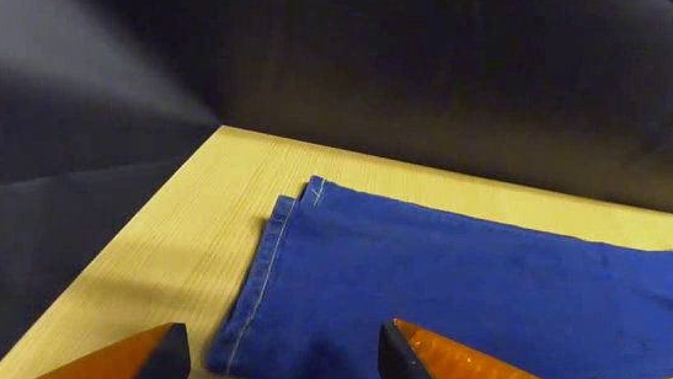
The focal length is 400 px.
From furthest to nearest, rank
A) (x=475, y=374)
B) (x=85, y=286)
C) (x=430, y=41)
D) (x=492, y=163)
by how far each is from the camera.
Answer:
(x=492, y=163) → (x=430, y=41) → (x=85, y=286) → (x=475, y=374)

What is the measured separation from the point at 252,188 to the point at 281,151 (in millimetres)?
72

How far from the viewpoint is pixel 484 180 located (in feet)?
1.328

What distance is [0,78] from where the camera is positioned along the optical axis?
0.845ft

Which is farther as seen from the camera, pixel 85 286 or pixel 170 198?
pixel 170 198

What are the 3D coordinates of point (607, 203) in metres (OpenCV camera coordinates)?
(0.335, 0.029, 0.403)

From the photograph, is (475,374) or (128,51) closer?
(475,374)

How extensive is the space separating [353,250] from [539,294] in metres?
0.152

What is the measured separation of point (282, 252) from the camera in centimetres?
26.6

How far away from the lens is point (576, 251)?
0.314 m

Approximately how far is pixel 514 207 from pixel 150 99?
0.390m

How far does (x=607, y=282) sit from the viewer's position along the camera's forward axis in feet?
0.927

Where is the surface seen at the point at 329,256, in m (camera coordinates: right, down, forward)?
(-0.004, 0.053, 0.269)

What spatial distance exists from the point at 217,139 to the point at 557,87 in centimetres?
33.5

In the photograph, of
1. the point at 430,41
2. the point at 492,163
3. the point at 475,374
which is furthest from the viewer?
the point at 492,163

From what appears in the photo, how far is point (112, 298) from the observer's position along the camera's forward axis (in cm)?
20.9

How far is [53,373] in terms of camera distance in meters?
0.087

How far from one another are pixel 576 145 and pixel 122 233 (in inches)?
16.42

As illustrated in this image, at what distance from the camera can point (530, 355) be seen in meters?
0.220

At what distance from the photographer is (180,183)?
318 millimetres

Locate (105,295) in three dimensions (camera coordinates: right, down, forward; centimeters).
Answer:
(-14.1, 8.0, 20.8)

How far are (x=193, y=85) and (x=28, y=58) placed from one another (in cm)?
17.3
